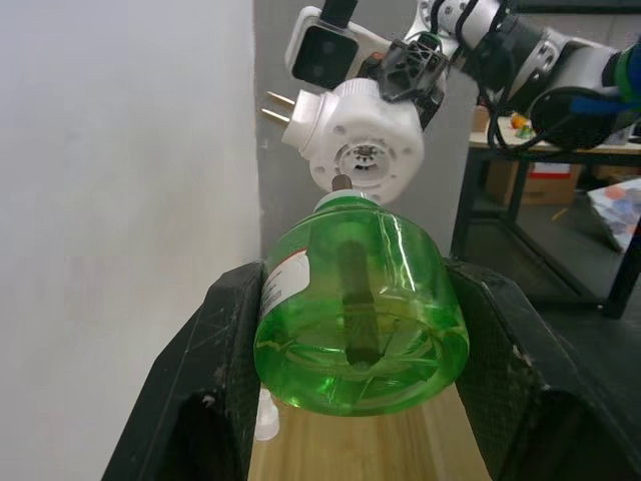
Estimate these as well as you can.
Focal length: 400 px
Q: Judging by the image, how wide do you think the green liquid bottle is? In mm, please. A rough figure will do.
A: Just about 38 mm.
Q: Depth estimate for the green liquid bottle, please. In mm, please. A rough figure will do.
A: 71 mm.
